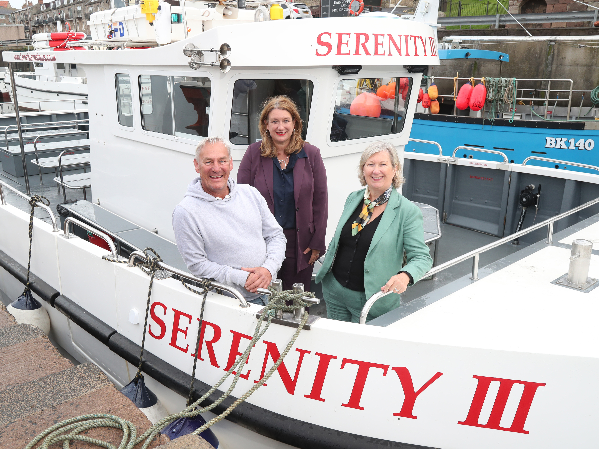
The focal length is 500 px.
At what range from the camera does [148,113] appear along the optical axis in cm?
413

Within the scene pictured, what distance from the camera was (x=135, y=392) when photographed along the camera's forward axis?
3133mm

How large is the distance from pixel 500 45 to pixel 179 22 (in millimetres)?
16366

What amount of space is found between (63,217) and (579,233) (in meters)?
4.89

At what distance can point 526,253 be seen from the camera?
11.4 ft

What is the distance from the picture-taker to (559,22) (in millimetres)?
18847

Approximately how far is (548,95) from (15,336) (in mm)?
11618

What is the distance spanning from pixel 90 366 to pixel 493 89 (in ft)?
38.2

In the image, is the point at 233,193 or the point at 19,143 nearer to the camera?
the point at 233,193

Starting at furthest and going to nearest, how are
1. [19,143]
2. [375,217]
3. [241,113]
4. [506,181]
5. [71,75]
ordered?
1. [71,75]
2. [19,143]
3. [506,181]
4. [241,113]
5. [375,217]

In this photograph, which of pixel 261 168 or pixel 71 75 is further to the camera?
pixel 71 75

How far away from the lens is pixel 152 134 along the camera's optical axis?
4099 mm

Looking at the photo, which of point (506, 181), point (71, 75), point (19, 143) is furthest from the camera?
point (71, 75)

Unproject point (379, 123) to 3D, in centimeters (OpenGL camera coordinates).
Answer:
(66, 84, -412)

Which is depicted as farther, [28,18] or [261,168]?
[28,18]

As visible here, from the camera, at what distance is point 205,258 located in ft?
8.32

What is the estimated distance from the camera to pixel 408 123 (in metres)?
4.34

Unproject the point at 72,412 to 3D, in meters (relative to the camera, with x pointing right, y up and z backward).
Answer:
(-1.27, -1.05, -2.80)

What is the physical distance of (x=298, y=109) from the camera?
11.8 feet

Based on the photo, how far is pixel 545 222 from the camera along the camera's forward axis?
3.21 meters

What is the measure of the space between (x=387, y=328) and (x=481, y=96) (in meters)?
11.0

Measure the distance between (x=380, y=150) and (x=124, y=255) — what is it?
2.84 m

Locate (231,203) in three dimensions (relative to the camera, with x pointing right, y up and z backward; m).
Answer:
(-0.35, 0.11, -2.56)
